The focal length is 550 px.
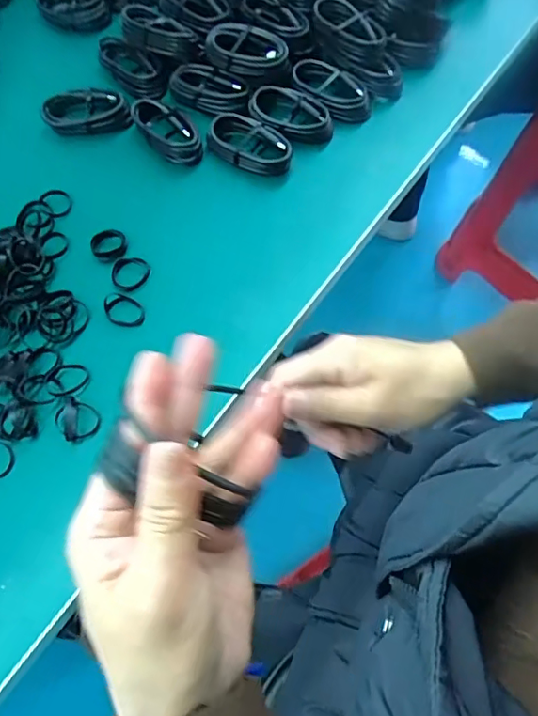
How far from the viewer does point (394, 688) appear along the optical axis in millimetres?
179

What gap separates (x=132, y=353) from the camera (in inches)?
15.28

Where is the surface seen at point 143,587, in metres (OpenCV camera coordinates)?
(-0.044, 0.081, 0.193)

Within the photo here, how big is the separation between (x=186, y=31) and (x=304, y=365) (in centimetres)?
32.4

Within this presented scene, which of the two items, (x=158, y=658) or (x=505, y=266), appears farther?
(x=505, y=266)

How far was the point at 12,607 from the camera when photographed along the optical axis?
0.322 meters

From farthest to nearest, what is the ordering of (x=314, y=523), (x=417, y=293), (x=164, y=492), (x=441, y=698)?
(x=417, y=293) → (x=314, y=523) → (x=164, y=492) → (x=441, y=698)

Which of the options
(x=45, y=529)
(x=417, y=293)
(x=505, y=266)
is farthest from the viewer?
(x=417, y=293)

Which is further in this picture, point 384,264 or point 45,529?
point 384,264

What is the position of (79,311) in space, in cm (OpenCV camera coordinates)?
(-13.7, -3.4, 39.5)

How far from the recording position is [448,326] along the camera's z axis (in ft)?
4.052

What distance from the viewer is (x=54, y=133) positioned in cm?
46.2

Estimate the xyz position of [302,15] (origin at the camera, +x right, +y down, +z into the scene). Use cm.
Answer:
(2.9, -29.5, 47.1)

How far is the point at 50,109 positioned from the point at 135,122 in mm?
77

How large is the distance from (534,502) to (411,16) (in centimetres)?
45.5

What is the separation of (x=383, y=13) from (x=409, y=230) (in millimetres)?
814

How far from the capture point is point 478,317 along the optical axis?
117.2 centimetres

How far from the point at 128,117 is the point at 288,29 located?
0.153 m

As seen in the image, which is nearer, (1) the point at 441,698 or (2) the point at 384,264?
(1) the point at 441,698

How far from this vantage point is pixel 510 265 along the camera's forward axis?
3.461ft

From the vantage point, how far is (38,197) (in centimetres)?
43.8

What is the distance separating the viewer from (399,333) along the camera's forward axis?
49.66 inches

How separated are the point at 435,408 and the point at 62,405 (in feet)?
0.778
